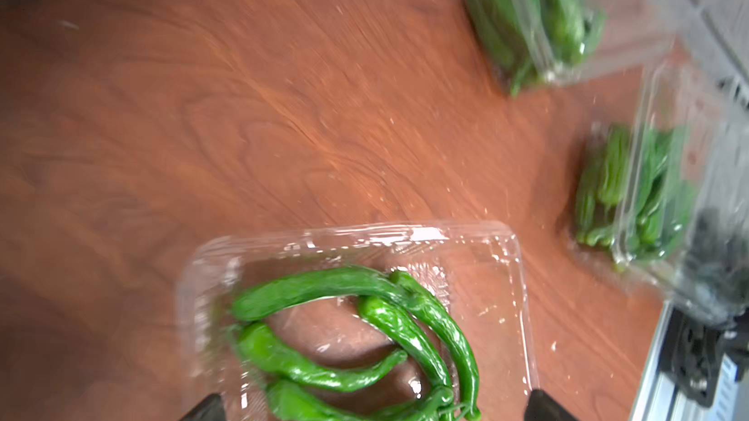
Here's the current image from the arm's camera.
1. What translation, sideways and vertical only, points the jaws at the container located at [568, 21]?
140 millimeters to the right and 111 millimeters up should do it.
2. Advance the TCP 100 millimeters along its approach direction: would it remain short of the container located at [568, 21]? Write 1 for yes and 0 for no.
1
